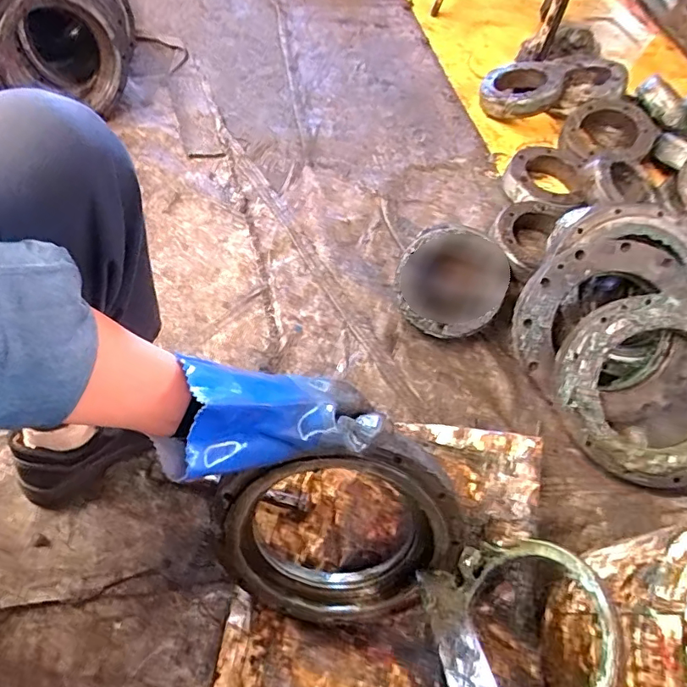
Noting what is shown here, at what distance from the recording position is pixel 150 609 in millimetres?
558

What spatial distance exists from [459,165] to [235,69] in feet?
1.889

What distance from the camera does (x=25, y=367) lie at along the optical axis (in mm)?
270

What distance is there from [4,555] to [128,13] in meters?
1.014

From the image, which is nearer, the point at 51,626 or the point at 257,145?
the point at 51,626

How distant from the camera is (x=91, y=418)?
0.325 m

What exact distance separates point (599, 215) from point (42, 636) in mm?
858

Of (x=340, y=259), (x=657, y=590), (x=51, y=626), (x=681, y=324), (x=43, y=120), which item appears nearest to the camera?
(x=43, y=120)

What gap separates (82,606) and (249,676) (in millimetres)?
201

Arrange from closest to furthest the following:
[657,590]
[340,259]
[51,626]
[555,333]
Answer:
1. [657,590]
2. [51,626]
3. [555,333]
4. [340,259]

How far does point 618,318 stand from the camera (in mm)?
674

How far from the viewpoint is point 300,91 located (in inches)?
42.81

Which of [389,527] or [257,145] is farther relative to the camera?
[257,145]

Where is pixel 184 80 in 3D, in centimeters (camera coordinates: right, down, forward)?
(-36.2, -59.7, 106.0)

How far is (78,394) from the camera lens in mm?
304

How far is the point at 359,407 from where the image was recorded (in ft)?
1.493

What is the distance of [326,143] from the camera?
99.7 cm

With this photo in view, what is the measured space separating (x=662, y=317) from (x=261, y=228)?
0.593 metres

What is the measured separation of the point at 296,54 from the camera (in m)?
1.194

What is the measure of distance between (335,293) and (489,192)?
36.4 cm

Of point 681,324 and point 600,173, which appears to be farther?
point 600,173

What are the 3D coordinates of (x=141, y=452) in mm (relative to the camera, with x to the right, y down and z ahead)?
(-265, 141, 629)

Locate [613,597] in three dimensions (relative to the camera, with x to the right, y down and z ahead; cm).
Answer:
(24.2, 22.9, 49.9)
